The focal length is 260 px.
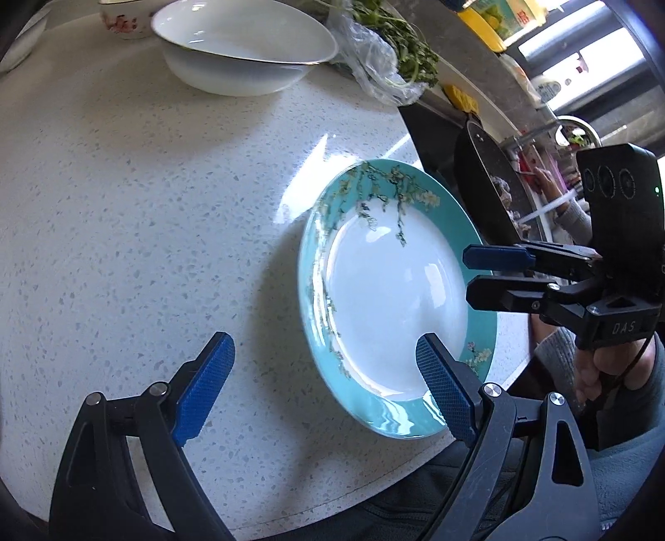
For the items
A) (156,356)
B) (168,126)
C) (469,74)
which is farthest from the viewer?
(469,74)

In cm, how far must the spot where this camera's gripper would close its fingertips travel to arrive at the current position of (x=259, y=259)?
6.6

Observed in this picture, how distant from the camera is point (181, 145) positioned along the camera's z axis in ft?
0.507

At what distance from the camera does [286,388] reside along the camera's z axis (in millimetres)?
149

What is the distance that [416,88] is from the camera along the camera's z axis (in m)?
0.260

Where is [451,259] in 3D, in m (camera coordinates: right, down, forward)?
(0.122, -0.009, 0.227)

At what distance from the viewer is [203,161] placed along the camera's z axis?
0.160m

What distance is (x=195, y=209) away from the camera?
15.0cm

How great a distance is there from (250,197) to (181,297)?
0.268ft

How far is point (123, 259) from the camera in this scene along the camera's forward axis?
0.120 m

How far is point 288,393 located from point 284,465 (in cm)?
5.2

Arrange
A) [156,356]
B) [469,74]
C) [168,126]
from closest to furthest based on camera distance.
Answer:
[156,356]
[168,126]
[469,74]

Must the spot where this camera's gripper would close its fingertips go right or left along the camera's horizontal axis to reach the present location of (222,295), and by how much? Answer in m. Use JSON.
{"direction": "left", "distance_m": 0.060}

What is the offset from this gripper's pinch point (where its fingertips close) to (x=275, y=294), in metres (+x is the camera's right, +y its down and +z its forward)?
(-0.031, -0.019, 0.031)

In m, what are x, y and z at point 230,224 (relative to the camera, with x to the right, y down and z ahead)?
(-0.061, -0.029, 0.158)

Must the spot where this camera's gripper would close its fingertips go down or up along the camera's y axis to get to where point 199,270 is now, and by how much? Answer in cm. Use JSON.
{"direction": "up", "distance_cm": 3.4}

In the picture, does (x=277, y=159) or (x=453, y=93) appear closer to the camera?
(x=277, y=159)

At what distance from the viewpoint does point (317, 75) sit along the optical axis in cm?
23.7

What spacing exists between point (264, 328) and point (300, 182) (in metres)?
0.112

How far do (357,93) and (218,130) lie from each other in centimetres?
18.5

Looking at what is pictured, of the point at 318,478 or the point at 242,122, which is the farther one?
the point at 242,122

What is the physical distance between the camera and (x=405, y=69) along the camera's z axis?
0.245 m

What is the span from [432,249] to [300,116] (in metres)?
0.171

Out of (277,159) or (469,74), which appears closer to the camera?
(277,159)

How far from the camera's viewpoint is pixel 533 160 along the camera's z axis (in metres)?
0.552

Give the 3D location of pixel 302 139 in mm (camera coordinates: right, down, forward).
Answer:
(-19, -112, 203)

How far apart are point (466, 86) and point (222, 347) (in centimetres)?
65.5
